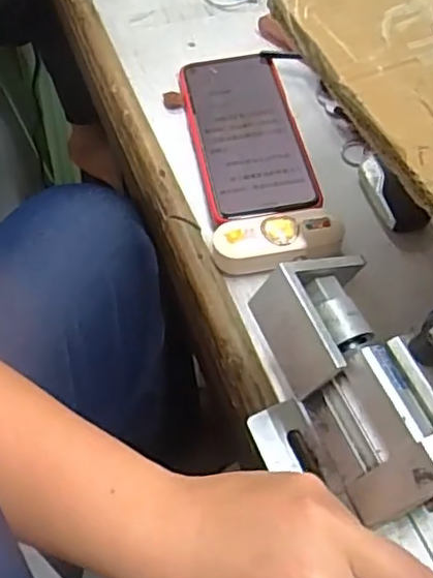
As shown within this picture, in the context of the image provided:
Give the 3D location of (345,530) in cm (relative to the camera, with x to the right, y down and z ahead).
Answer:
(5.0, 9.3, 25.7)

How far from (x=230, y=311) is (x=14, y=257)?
163 millimetres

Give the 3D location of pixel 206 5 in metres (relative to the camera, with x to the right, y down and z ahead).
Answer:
(-0.010, -0.254, 0.556)

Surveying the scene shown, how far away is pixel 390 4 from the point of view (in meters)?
0.358

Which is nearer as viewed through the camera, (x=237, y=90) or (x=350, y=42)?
(x=350, y=42)

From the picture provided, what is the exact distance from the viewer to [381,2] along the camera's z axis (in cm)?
35.8

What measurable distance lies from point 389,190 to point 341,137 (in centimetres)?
6.3

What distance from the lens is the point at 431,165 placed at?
0.979 ft

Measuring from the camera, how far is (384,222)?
447 mm

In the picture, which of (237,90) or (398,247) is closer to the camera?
(398,247)

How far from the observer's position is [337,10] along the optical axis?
0.354 m

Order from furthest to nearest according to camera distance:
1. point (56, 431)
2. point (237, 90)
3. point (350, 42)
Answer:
point (237, 90)
point (350, 42)
point (56, 431)

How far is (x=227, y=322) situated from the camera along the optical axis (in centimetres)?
40.4

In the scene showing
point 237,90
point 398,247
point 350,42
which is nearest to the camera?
point 350,42

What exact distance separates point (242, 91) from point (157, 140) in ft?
0.259

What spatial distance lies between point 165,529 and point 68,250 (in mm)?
232

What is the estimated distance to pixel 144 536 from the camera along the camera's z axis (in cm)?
27.5

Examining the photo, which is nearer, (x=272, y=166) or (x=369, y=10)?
(x=369, y=10)

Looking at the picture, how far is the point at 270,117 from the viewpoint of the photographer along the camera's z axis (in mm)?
474

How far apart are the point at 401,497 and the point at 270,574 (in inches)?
2.82

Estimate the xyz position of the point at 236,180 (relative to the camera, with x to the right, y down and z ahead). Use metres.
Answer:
(0.013, -0.077, 0.447)

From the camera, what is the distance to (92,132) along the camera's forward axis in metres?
1.081

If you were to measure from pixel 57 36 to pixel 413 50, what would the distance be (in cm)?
60.0
